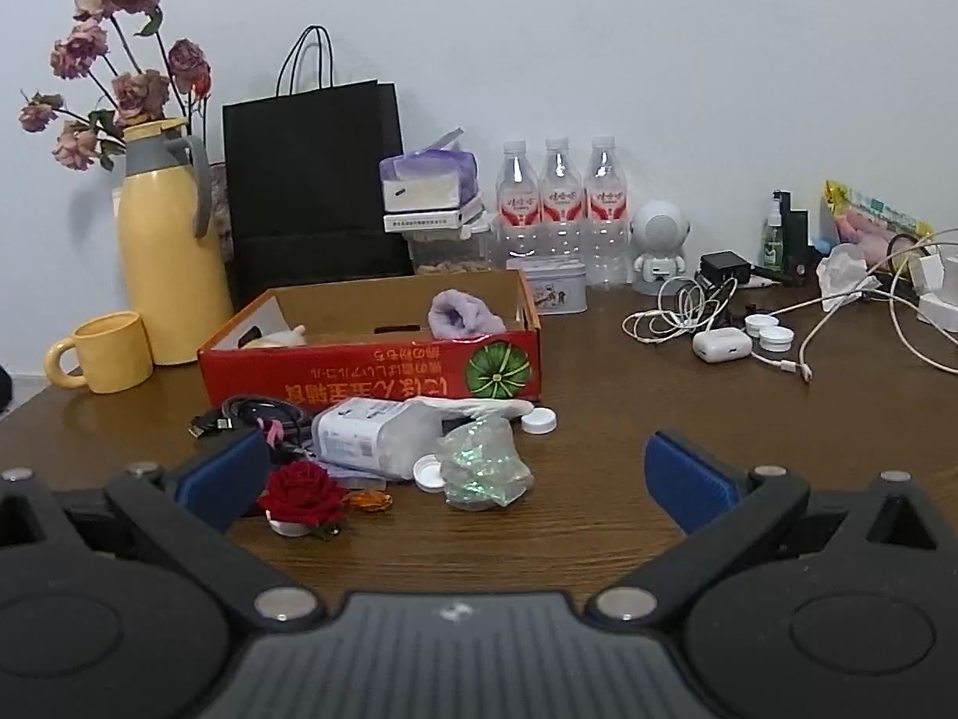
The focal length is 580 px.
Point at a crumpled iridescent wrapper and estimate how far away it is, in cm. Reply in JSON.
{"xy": [479, 459], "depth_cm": 35.3}
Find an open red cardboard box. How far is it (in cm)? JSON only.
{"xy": [372, 370], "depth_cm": 51.0}
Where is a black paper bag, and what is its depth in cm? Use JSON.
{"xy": [312, 186], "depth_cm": 75.5}
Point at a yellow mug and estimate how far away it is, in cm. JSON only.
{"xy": [106, 353], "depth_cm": 58.5}
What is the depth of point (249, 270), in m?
0.79
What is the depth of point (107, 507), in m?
0.07
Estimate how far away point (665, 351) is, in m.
0.59
